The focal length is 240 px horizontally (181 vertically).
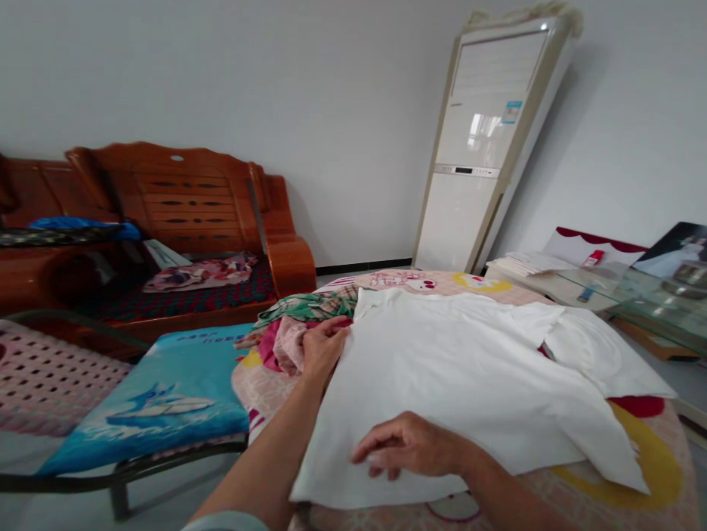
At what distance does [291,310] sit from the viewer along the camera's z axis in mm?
549

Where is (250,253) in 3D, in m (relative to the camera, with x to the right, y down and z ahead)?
(-0.513, -0.077, 1.397)

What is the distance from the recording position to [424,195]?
1547 millimetres

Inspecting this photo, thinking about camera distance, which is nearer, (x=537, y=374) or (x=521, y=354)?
(x=537, y=374)

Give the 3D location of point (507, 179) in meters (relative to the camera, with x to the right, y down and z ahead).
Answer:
(0.822, -0.615, 1.148)

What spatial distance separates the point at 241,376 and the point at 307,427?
0.23m

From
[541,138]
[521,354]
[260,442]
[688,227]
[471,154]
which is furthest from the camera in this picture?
[471,154]

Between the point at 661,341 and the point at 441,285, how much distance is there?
105.9 centimetres

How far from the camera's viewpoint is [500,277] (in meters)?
1.11

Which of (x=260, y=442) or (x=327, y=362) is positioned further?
(x=327, y=362)

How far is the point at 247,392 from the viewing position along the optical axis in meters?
0.44

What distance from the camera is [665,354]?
2.421ft

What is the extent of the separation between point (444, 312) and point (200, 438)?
61.9 cm

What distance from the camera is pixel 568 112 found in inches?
39.28

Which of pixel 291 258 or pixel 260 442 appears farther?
pixel 291 258

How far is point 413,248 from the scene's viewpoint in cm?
178.3

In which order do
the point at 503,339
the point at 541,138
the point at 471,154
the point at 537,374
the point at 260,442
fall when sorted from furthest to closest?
the point at 471,154 > the point at 541,138 > the point at 503,339 > the point at 537,374 > the point at 260,442

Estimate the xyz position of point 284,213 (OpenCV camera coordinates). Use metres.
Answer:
(-0.350, -0.370, 1.416)

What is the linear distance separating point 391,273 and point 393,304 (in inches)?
9.61

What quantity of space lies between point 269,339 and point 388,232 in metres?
1.52

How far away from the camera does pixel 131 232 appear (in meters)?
1.18

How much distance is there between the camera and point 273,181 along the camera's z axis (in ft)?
4.38

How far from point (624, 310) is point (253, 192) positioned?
1.83 meters
